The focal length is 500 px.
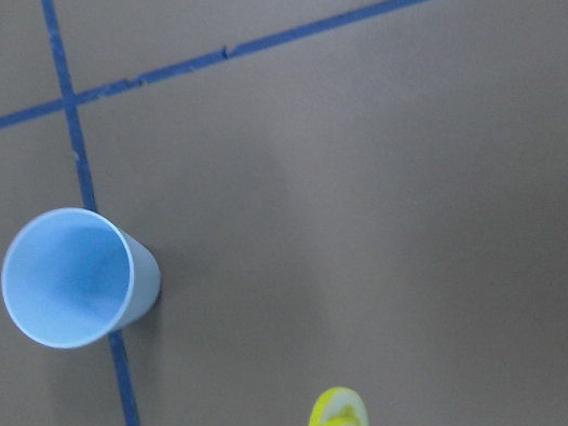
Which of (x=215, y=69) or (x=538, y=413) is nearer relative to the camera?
(x=538, y=413)

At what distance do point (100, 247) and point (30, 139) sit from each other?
0.111 metres

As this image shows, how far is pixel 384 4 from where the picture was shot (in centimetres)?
37.9

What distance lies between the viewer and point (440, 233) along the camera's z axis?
349 millimetres

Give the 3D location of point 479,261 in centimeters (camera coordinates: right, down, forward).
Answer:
(13.4, 3.3, 34.4)

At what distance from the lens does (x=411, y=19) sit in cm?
37.5

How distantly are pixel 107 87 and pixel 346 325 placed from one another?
0.833 feet

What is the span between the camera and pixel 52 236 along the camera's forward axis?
12.00 inches

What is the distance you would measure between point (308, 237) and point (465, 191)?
11.5 cm

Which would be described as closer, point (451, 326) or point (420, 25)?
point (451, 326)

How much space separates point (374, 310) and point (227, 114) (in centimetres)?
17.8

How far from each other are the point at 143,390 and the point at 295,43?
27.7cm

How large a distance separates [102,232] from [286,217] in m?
0.126

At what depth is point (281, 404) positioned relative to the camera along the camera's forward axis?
0.340 meters

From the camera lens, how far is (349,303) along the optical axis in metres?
0.347

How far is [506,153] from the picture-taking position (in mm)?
354

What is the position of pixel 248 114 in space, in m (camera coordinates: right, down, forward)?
(-0.026, -0.074, 0.374)

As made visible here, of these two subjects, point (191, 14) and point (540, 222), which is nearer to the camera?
point (540, 222)

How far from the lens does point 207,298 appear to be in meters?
0.355

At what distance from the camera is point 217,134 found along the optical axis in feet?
1.224

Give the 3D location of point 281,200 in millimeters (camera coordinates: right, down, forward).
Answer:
(-2, -9, 362)
